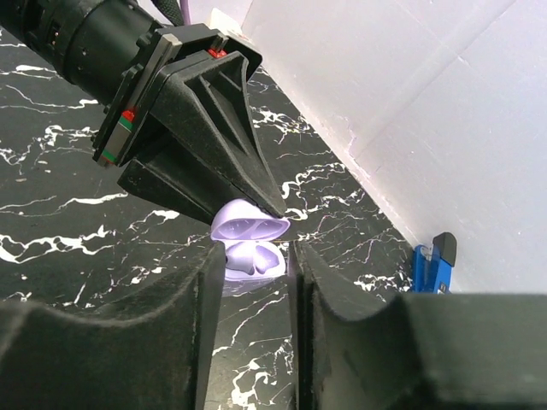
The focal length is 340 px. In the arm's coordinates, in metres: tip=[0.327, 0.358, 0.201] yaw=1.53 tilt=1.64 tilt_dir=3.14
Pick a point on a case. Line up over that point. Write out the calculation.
Case: at (249, 244)
Spot straight below the gripper: (243, 261)
Offset right in the image ≈ 0.003 m
Offset up in the image ≈ 0.010 m
Image right, in the arm's axes = (cos(yaw), sin(yaw)) = (cos(1.53), sin(1.53)) = (0.041, 0.999)
Image up, in the arm's axes = (-sin(yaw), cos(yaw)) = (-0.999, 0.041)
Move = offset right · image right + offset up · image up = 0.003 · (0.041, 0.999) + 0.010 · (-0.999, 0.041) = (-0.010, 0.003) m
Target = tip + move = (0.327, 0.358) + (-0.010, 0.003) = (0.317, 0.361) m
Distance to move = √((-0.010)² + 0.003²) = 0.010 m
Already lined up (within 0.02 m)? 0.010 < 0.02, so yes
